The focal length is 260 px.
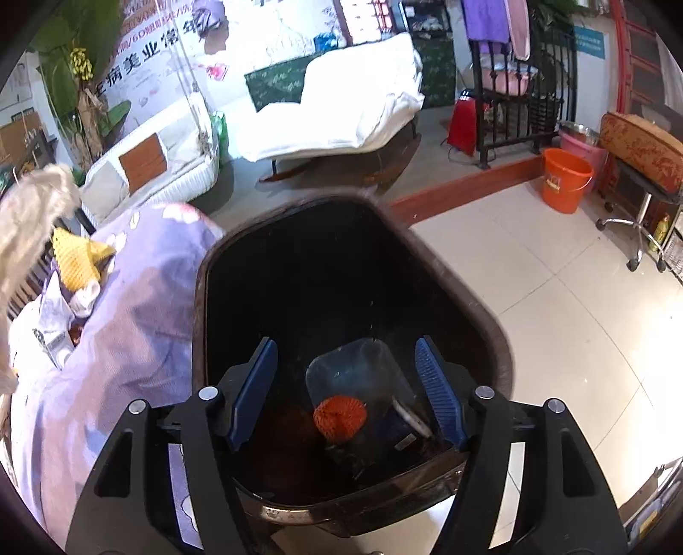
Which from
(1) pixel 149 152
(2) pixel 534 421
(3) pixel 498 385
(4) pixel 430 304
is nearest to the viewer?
(2) pixel 534 421

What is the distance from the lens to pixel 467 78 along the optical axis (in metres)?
1.746

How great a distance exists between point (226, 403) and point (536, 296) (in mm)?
979

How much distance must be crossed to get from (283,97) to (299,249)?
1962 mm

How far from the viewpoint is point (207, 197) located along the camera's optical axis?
5.371 feet

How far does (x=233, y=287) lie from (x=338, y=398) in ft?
0.809

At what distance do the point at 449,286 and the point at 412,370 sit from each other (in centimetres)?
25.8

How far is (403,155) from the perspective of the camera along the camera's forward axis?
131.2 cm

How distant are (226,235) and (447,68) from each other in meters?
2.645

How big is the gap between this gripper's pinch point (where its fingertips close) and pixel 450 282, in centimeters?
9.2

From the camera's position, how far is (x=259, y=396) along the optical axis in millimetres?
87

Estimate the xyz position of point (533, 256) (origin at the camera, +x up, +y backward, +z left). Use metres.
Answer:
(0.077, -0.860, -0.744)

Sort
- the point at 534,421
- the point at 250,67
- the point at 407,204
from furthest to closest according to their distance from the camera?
the point at 250,67, the point at 407,204, the point at 534,421

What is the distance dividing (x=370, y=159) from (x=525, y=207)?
2.834 ft

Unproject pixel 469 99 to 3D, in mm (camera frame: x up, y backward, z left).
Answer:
(922, -1035, -636)

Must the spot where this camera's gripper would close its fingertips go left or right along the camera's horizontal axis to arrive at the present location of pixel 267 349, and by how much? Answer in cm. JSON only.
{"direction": "left", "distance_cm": 3.4}

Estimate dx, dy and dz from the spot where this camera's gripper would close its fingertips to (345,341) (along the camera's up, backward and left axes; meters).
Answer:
(-0.084, -0.348, 0.005)

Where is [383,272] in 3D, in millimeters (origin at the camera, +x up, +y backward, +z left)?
(4, -304, -42)

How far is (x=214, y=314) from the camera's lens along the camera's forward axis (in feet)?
0.737

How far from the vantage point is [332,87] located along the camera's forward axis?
133.9 centimetres

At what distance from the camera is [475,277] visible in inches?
34.29

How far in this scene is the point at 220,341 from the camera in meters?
0.218

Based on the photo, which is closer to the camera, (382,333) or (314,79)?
(382,333)

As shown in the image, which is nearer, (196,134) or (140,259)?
(140,259)

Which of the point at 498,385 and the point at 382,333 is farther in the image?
the point at 382,333

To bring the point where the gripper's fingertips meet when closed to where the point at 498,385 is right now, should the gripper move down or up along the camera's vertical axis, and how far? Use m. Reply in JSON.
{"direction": "down", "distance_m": 0.024}

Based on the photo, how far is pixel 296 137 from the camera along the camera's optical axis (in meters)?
0.983
